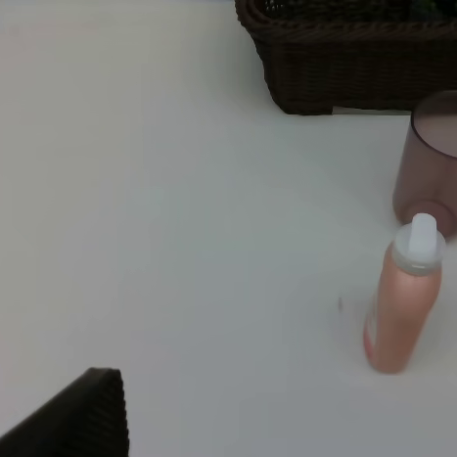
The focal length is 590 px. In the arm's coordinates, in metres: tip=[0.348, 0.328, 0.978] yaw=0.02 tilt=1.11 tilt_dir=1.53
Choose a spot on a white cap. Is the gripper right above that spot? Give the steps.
White cap: at (421, 245)
Where the gripper would land: below the picture
Gap right in the picture ≈ 0.083 m
Gap up in the picture ≈ 0.146 m
Picture right, in the arm's axes = (cos(yaw), sin(yaw)) = (cos(0.02), sin(0.02)) = (1.000, 0.020)
Picture up, in the arm's axes = (-sin(yaw), cos(yaw)) = (-0.020, 1.000)
Move = gap right × picture right + gap up × picture up = 0.083 × (1.000, 0.020) + 0.146 × (-0.020, 1.000) = (0.080, 0.148) m
New position = tip + move = (0.348, 0.328) + (0.080, 0.148) = (0.428, 0.476) m
Length of the move = √(0.080² + 0.148²) = 0.168 m
Lined up (within 0.02 m)? 0.168 ≥ 0.02, so no
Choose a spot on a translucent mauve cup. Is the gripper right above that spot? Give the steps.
Translucent mauve cup: at (453, 165)
Where the gripper would land: below the picture
Gap right in the picture ≈ 0.121 m
Gap up in the picture ≈ 0.226 m
Picture right, in the arm's axes = (cos(yaw), sin(yaw)) = (cos(0.02), sin(0.02)) = (1.000, 0.020)
Picture up, in the arm's axes = (-sin(yaw), cos(yaw)) = (-0.020, 1.000)
Move = gap right × picture right + gap up × picture up = 0.121 × (1.000, 0.020) + 0.226 × (-0.020, 1.000) = (0.116, 0.228) m
New position = tip + move = (0.348, 0.328) + (0.116, 0.228) = (0.464, 0.556) m
Length of the move = √(0.116² + 0.228²) = 0.256 m
Lined up (within 0.02 m)? 0.256 ≥ 0.02, so no
